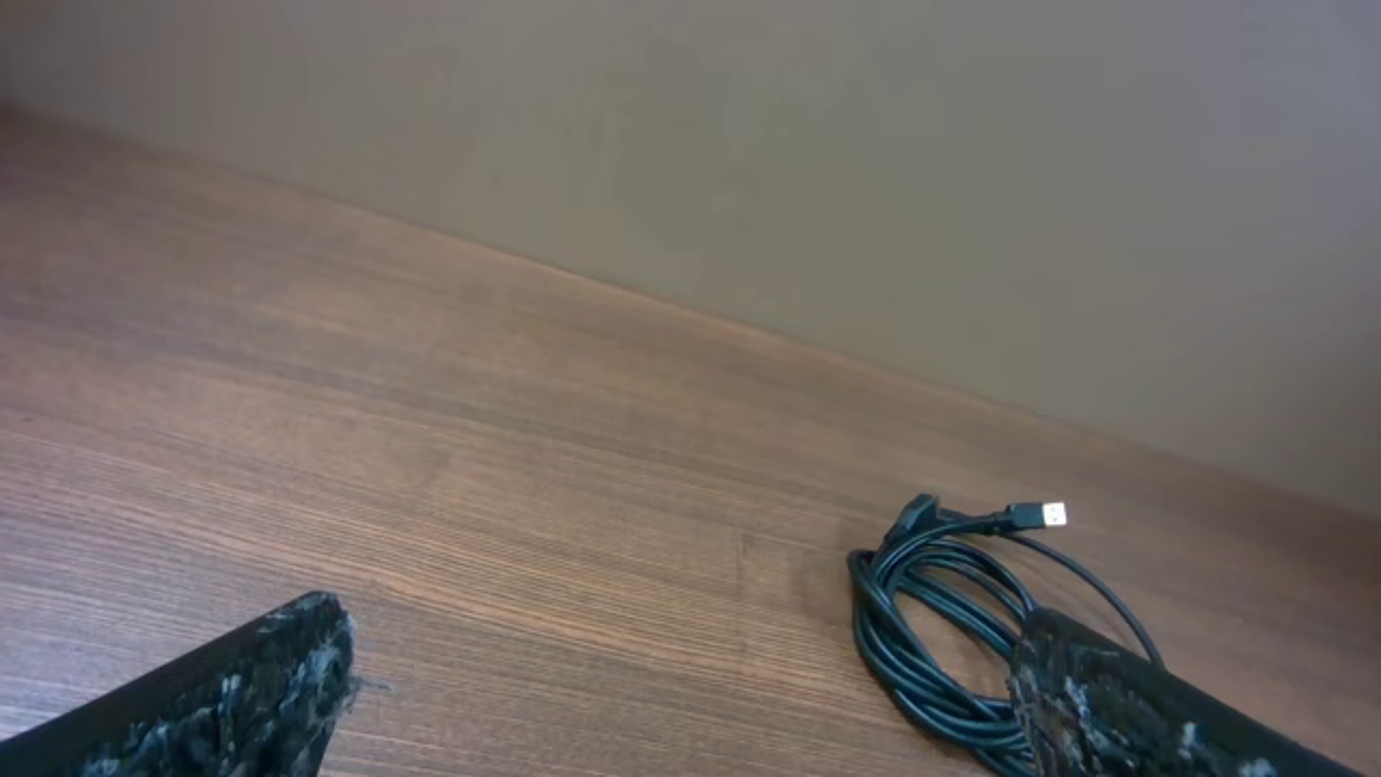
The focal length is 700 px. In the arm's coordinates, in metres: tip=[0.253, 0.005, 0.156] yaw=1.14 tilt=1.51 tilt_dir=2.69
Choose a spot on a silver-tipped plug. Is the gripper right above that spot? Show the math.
Silver-tipped plug: pixel (1051, 516)
Where the gripper would land: below the image
Error right in the image ≈ 0.252 m
Error up in the image ≈ 0.244 m
Image right, in the arm's axes = (cos(yaw), sin(yaw)) = (cos(1.14), sin(1.14)) = (0.418, 0.909)
Image up, in the arm's axes = (-sin(yaw), cos(yaw)) = (-0.909, 0.418)
Move = error right * image right + error up * image up = 0.252 * (0.418, 0.909) + 0.244 * (-0.909, 0.418) = (-0.116, 0.331) m
Target = tip + move = (0.253, 0.005) + (-0.116, 0.331) = (0.137, 0.336) m
Distance to move = sqrt((-0.116)^2 + 0.331^2) = 0.351 m
Lined up (within 0.02 m)? 0.351 >= 0.02, so no
